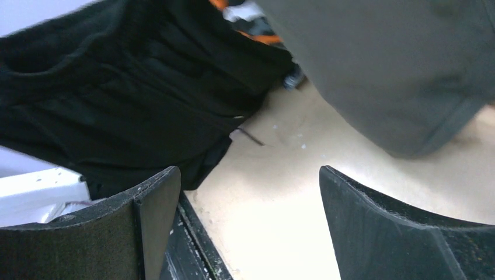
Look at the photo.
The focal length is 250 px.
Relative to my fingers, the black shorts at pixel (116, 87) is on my left.
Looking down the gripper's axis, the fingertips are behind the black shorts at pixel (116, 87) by 5.8 in.
